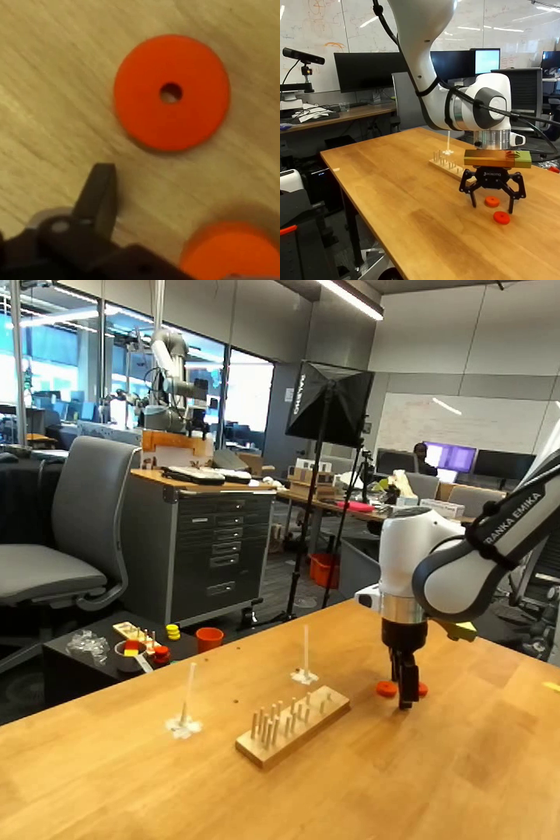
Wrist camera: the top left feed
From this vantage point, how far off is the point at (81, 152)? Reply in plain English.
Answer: The depth of the point at (81, 152) is 15.5 cm.
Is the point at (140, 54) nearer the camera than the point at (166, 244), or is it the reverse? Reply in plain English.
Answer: Of the point at (140, 54) and the point at (166, 244), the camera is closer to the point at (140, 54).
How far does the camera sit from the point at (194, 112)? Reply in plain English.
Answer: The point at (194, 112) sits 14.0 cm from the camera.
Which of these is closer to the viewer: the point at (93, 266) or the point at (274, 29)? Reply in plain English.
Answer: Between the point at (93, 266) and the point at (274, 29), the one closer to the camera is the point at (93, 266).
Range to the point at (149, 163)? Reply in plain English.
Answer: The point at (149, 163) is at a depth of 15.5 cm.
